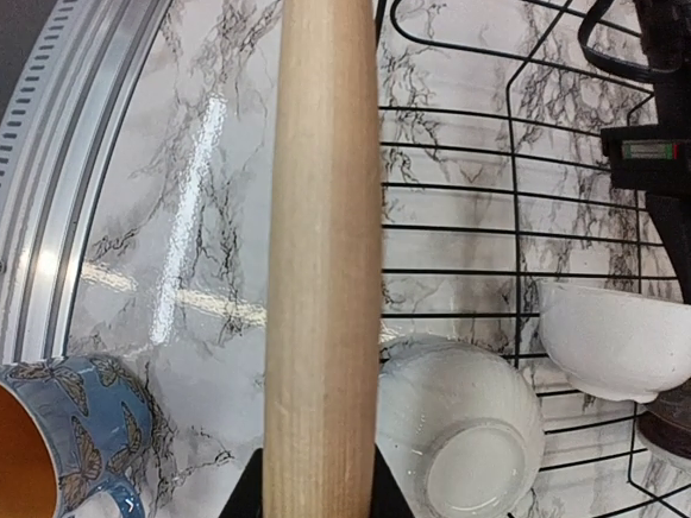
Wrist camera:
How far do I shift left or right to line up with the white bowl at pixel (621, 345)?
right: 5.6 inches
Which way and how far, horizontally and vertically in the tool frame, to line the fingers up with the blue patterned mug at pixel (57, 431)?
left: 4.3 inches, down: 1.8 inches
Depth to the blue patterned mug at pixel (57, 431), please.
5.8 inches
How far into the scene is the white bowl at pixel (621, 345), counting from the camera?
5.6 inches
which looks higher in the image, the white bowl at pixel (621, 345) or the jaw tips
the white bowl at pixel (621, 345)
